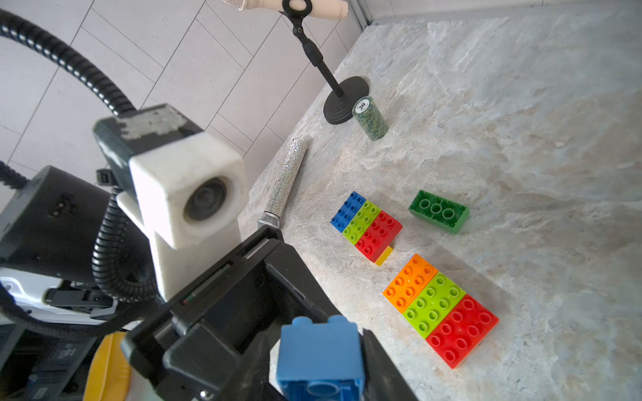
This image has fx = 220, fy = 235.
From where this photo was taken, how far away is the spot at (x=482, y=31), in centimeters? Roughly 39.4 centimeters from the viewpoint.
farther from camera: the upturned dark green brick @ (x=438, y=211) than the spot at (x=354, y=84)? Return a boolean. False
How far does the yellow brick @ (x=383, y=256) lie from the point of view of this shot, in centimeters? Estimated at 33.6 centimeters.
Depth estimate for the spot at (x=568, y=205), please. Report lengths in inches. I'd say 9.6 inches.
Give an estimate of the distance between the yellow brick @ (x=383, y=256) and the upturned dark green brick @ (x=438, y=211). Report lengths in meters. Estimated: 0.096 meters.
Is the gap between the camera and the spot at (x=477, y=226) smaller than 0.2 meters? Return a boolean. False
